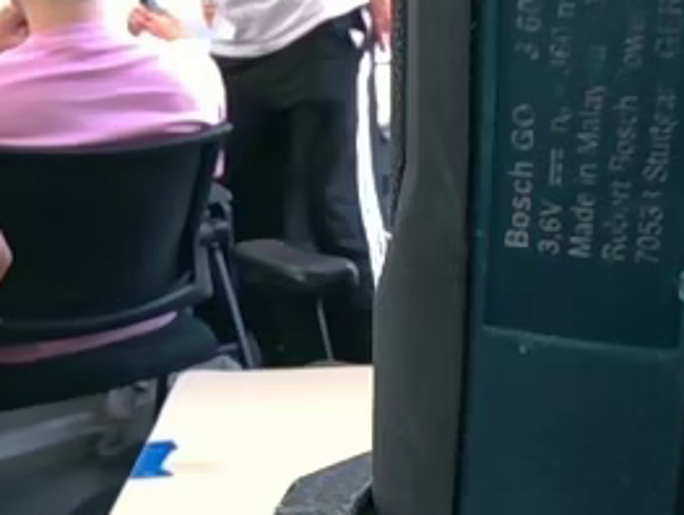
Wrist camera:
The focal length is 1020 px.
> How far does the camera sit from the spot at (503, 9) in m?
0.061
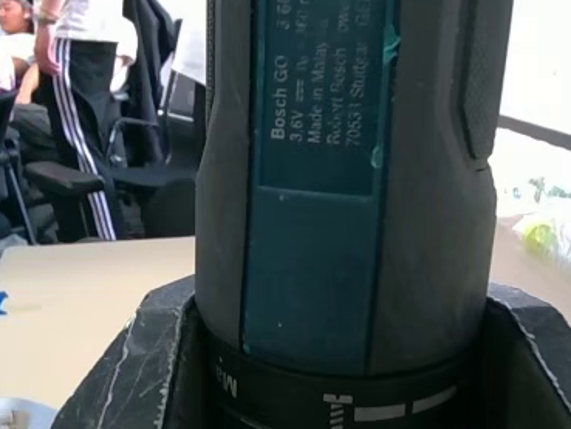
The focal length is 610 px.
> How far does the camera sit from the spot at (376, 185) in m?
0.063
